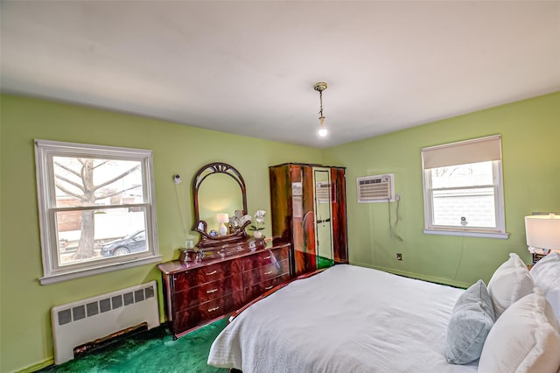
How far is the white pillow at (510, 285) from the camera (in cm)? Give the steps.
Edges: (514, 253), (496, 318)
Real size: about 39.5 cm
Size in pixels = sqrt((514 - 496)^2 + (318 - 253)^2) = 67 px
Focal length: about 240 px
Depth = focal length * real size / size in pixels = 240 * 39.5 / 67 = 141.5 cm
